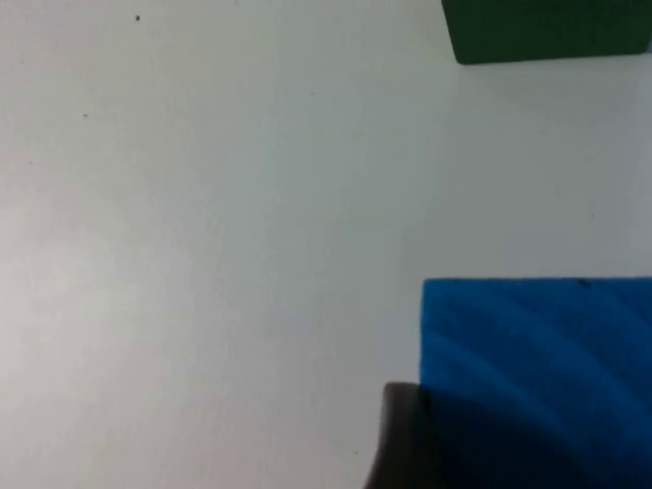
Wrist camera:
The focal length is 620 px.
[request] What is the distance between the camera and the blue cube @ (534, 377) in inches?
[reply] 4
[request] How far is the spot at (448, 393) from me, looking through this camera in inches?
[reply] 5
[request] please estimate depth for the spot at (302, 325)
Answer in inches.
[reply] 7
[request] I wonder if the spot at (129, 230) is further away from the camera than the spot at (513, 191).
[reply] yes
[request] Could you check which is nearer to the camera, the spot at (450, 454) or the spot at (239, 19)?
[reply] spot at (450, 454)
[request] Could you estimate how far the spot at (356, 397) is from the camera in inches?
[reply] 7
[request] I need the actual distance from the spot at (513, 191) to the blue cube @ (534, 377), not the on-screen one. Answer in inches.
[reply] 3
